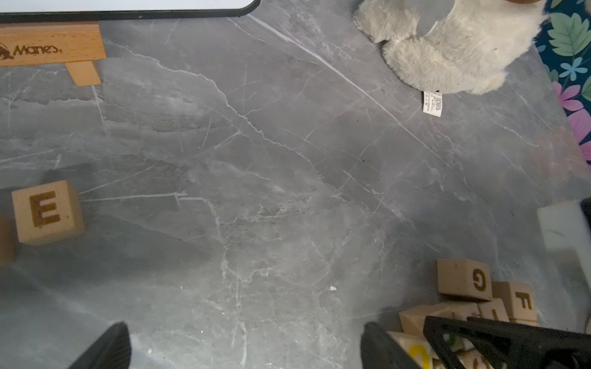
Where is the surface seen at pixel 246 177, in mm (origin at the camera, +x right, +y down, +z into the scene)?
(-44, -6, 246)

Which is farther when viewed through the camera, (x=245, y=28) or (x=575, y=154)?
(x=575, y=154)

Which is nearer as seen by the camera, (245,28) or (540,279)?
(245,28)

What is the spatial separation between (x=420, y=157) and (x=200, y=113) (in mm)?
244

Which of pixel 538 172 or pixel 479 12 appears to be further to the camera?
pixel 538 172

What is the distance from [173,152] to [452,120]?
0.335m

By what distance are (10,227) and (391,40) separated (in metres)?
0.385

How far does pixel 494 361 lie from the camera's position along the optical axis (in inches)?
7.51

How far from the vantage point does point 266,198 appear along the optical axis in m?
0.249

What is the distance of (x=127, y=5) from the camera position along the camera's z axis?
17.6 cm

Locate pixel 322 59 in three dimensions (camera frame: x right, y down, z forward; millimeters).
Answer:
(27, -128, 318)

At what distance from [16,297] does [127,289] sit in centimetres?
6.4

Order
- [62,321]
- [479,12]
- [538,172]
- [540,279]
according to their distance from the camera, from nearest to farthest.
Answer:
[62,321] → [479,12] → [540,279] → [538,172]

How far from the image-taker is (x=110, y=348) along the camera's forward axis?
0.245 ft

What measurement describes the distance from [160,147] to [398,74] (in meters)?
0.282

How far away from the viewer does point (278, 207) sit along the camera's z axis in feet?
0.827

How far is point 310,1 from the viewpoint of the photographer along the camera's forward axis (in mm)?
333

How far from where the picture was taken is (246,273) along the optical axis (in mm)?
226

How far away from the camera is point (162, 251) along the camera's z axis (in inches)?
7.95

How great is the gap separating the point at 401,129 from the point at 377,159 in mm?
55

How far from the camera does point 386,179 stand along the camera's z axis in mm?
314

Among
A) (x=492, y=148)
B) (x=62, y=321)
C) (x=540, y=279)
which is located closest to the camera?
(x=62, y=321)

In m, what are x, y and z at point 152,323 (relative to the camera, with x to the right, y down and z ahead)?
(-0.099, 0.090, 0.189)
